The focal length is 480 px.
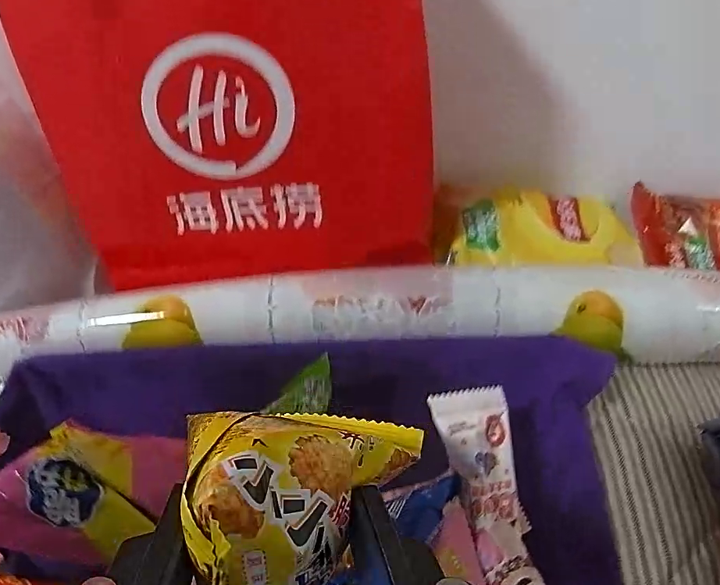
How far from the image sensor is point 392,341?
0.257m

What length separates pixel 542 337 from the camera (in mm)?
250

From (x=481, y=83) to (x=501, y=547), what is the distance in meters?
0.313

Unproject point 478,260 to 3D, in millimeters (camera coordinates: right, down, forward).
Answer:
(78, -23, 312)

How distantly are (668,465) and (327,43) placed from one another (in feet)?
0.953

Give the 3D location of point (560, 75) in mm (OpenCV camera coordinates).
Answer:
(161, -173, 327)

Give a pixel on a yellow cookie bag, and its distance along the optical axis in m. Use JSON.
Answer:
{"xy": [279, 532], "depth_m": 0.089}

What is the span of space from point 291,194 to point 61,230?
0.585ft

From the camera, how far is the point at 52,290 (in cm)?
30.4

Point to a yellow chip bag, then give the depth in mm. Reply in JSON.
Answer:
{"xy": [532, 227], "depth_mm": 322}

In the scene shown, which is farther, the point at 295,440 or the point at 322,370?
the point at 322,370

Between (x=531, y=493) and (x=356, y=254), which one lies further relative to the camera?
(x=356, y=254)

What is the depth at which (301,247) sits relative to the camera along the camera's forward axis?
292 millimetres

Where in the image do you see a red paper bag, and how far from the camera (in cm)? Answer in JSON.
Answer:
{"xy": [236, 102], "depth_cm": 23.5}

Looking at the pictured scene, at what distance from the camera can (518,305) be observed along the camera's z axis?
0.254m

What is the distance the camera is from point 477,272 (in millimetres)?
263

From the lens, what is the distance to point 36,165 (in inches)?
11.11

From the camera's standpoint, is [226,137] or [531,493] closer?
[531,493]

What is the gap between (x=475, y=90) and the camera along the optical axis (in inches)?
13.40

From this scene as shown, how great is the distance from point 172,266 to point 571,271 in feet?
0.824
